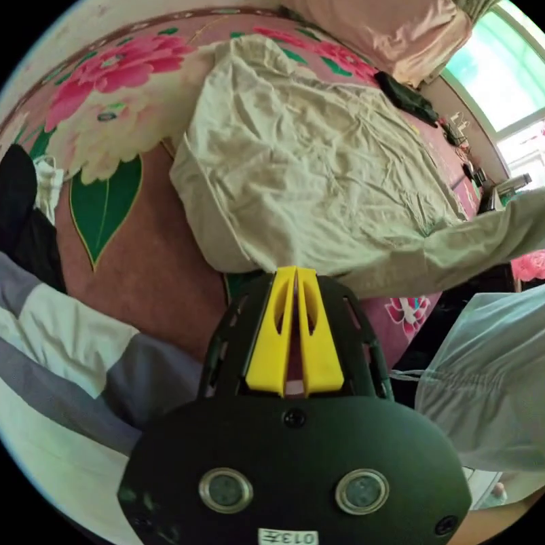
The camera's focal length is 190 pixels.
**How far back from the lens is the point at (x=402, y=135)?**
0.440 meters

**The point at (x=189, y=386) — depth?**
0.190 meters

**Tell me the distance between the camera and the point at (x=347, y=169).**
0.319 meters

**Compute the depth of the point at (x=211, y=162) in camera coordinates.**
0.240 meters

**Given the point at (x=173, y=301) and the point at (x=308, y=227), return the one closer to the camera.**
The point at (x=173, y=301)

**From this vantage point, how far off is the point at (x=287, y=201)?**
0.267 meters

